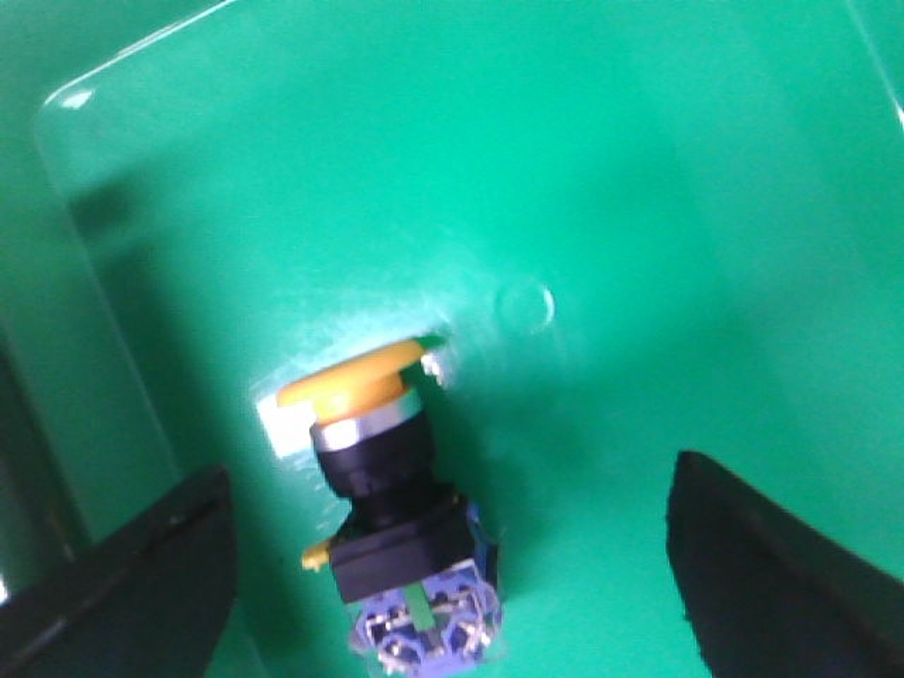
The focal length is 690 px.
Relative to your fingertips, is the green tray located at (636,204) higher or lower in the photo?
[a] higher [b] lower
[a] higher
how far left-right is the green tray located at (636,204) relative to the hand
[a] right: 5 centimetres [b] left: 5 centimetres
[a] right: 5 centimetres
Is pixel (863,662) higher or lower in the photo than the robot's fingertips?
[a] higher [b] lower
[b] lower
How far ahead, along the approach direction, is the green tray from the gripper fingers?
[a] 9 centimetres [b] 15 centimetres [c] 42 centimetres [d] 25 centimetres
[a] 9 centimetres
